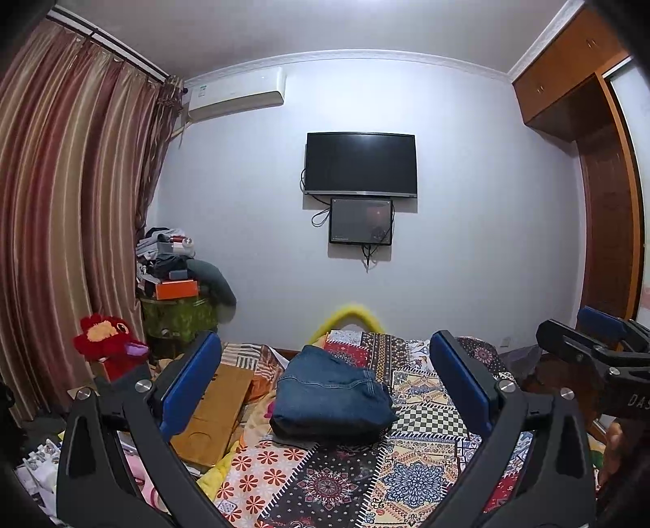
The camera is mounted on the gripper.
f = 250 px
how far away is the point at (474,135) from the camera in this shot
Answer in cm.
142.3 cm.

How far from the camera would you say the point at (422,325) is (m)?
1.591 m.

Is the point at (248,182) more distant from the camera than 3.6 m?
Nope.

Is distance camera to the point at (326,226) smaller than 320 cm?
Yep.

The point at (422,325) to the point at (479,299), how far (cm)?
47.4 cm.

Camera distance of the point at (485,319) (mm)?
1529 mm.

